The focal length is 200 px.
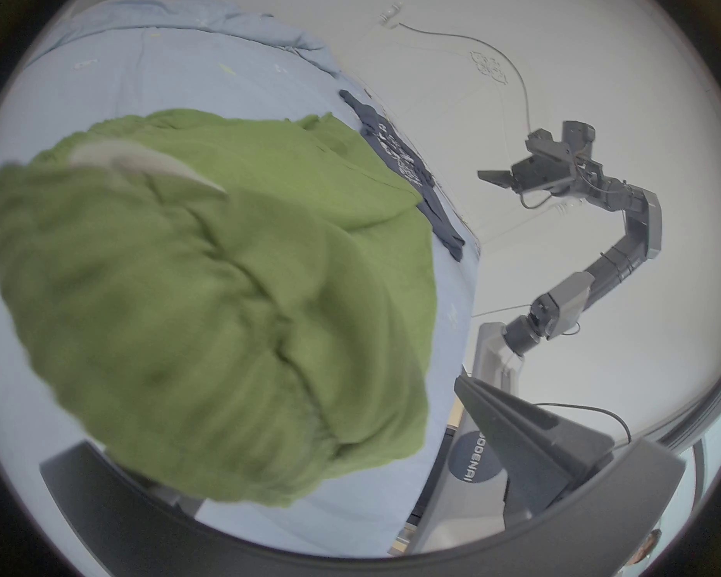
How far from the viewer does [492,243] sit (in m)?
0.793

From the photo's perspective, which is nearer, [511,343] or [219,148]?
[219,148]

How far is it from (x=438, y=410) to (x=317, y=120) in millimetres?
414

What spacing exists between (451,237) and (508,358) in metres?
0.310

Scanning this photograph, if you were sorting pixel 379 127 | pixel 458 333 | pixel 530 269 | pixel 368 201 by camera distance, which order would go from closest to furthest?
pixel 368 201 < pixel 458 333 < pixel 379 127 < pixel 530 269

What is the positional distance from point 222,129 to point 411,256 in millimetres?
254

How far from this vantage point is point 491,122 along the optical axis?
1.945ft

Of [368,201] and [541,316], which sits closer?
[368,201]

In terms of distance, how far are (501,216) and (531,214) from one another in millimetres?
136

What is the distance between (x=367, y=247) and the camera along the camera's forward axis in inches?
8.32

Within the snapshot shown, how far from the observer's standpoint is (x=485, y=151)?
65.9 cm

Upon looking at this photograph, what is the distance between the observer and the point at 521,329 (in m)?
0.365

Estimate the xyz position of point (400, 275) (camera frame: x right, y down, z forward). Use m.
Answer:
(0.046, -0.015, 0.230)

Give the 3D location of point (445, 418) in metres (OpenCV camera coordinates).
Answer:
(0.101, 0.155, 0.203)

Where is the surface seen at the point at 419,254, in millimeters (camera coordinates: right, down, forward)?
(87, -51, 288)

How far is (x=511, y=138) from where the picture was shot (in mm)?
578

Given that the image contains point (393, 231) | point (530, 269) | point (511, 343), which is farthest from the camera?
point (530, 269)

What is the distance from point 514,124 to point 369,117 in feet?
2.169

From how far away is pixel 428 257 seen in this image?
30.3 cm

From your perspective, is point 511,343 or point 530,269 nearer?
point 511,343

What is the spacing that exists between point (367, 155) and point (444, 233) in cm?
25.0

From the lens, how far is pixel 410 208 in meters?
0.342

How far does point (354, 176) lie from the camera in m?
0.230
